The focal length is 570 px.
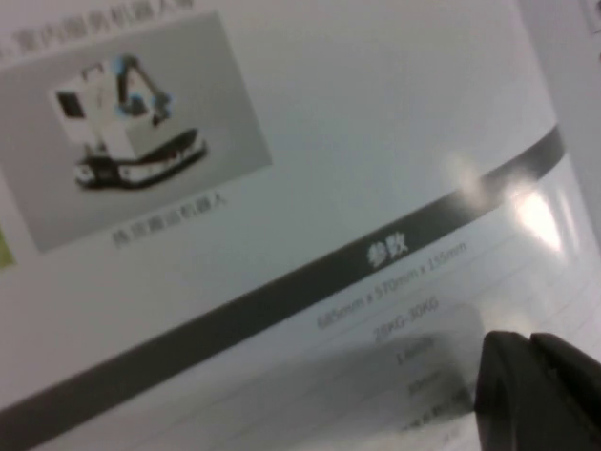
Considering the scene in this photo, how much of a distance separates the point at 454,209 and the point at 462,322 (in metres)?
0.02

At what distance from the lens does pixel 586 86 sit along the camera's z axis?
0.496ft

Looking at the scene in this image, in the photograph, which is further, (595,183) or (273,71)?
(595,183)

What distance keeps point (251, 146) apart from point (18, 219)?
1.46 inches

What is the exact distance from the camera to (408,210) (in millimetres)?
114

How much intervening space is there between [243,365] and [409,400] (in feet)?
0.12

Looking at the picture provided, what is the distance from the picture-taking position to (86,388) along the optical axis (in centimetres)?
8.5

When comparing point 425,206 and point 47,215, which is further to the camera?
point 425,206

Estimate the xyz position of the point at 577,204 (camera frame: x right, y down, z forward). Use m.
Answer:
(0.070, -0.005, 0.147)

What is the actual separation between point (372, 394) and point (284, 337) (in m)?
0.02

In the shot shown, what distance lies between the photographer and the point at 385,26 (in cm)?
11.3

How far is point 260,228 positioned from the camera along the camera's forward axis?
9.8 centimetres

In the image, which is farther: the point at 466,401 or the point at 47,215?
the point at 466,401

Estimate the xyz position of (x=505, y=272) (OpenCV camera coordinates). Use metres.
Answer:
(0.045, 0.010, 0.129)

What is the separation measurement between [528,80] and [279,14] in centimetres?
6.7

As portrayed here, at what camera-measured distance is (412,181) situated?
115mm

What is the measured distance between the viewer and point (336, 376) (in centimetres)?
10.6

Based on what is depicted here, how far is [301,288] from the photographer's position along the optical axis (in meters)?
0.10

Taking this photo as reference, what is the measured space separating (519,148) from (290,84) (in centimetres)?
6.0

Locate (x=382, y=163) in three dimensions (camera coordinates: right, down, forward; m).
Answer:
(0.016, -0.012, 0.111)

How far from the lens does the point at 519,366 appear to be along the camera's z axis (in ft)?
0.31
